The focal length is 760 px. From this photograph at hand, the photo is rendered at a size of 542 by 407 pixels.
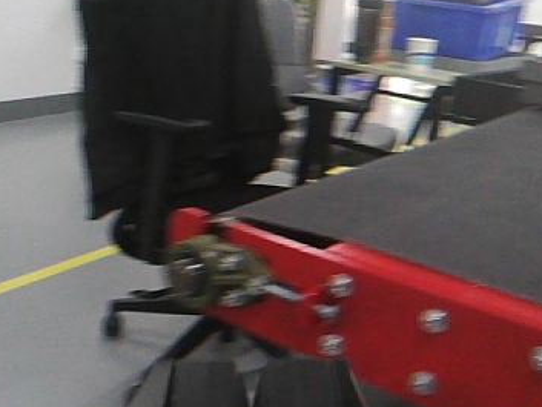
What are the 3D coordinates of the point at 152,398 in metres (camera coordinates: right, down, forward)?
(-0.016, 0.026, 0.102)

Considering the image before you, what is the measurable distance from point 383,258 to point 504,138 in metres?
0.589

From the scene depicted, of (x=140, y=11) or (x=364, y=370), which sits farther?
(x=140, y=11)

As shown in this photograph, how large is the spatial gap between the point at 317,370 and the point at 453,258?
21.90 inches

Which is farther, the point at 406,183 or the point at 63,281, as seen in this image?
the point at 63,281

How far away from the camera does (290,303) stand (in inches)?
25.16

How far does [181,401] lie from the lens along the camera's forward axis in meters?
0.101

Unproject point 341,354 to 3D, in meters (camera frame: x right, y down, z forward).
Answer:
(0.058, 0.124, 0.622)

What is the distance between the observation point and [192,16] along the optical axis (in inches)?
68.16

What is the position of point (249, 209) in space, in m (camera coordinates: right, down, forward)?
(-0.020, 0.006, 0.716)

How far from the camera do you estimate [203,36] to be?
175.9cm

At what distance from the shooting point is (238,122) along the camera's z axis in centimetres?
186.3

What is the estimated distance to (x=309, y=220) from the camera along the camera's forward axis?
70.3 cm

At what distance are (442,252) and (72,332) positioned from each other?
146.2 cm

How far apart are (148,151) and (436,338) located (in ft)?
3.746

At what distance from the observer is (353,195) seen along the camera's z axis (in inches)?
31.43

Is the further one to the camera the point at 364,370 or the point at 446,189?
the point at 446,189

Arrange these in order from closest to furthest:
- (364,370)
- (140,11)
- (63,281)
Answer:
(364,370) → (140,11) → (63,281)

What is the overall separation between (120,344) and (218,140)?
574mm

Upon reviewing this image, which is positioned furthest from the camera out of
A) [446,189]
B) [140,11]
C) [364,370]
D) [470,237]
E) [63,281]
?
[63,281]

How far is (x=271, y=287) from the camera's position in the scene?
0.644 m

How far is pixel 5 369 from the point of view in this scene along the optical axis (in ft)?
5.699

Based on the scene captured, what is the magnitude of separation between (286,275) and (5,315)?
1.527 m
